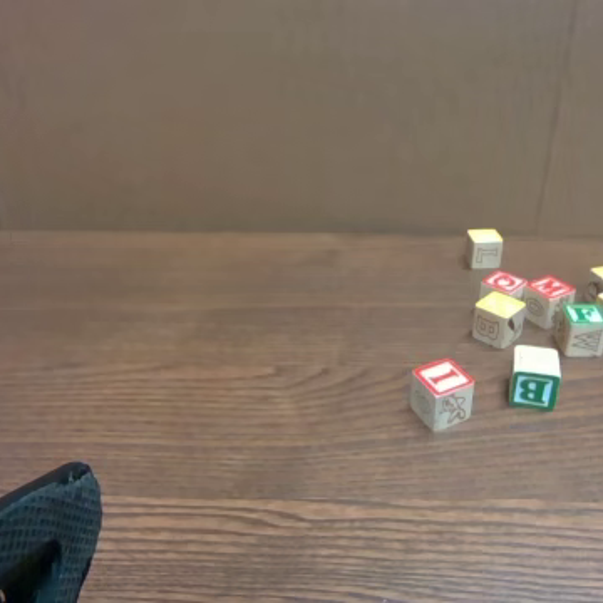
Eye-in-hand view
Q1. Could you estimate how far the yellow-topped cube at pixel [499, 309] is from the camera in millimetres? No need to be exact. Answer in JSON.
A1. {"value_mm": 417}

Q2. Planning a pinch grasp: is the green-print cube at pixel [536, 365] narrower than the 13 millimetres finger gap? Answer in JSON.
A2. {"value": false}

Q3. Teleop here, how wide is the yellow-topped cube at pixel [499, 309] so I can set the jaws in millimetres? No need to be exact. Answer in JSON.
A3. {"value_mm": 39}

